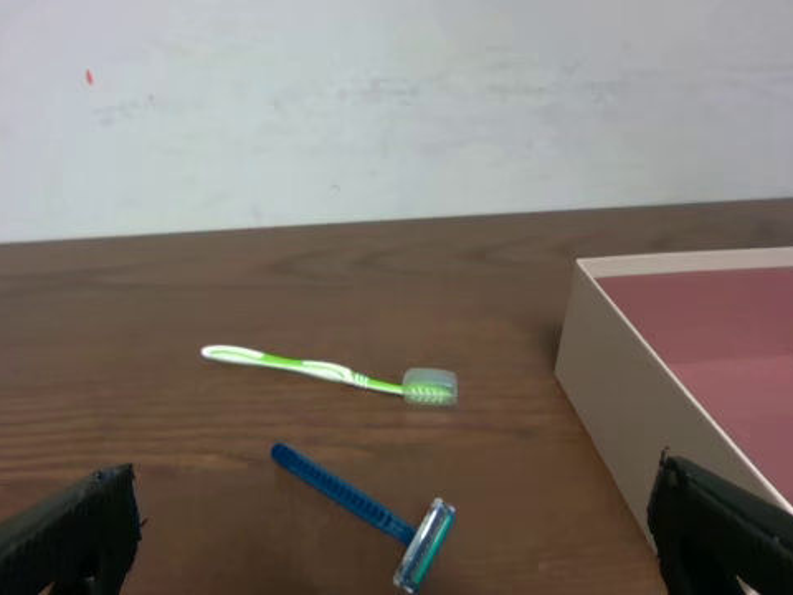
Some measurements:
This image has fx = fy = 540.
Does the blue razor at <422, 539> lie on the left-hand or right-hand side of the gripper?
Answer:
right
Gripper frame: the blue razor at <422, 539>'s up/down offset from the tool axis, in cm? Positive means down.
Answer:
+14.6
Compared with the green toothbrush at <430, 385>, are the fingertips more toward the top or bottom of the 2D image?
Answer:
bottom
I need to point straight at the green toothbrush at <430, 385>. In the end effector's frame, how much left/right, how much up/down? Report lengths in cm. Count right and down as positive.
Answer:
[+3.1, +13.6]
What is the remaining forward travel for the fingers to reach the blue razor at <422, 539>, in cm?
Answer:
11.0
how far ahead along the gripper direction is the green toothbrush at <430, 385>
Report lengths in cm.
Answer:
22.3
